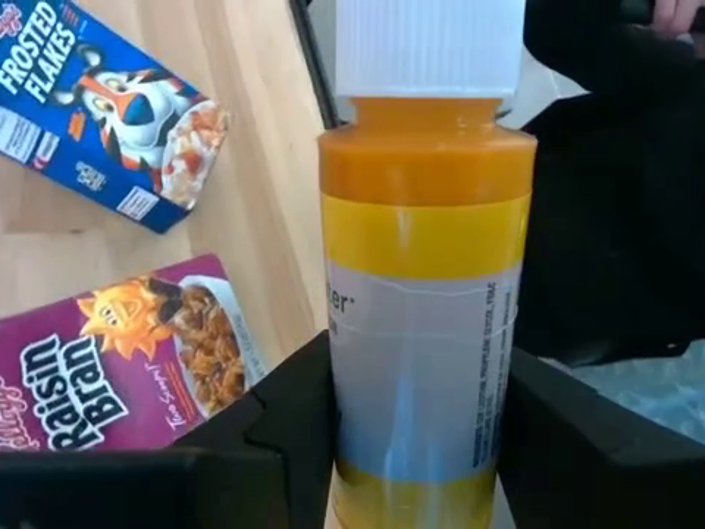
<question>what's the gap in depth from the white cap at (428, 47) to the point at (58, 381)</question>
<answer>Something like 13 cm.</answer>
<question>Range to the yellow bottle at (423, 279)?</question>
<answer>7 cm from the camera.</answer>
<question>How much more depth does the point at (178, 353) have than the point at (434, 490)?</question>
<answer>The point at (178, 353) sits 14 cm further back.</answer>
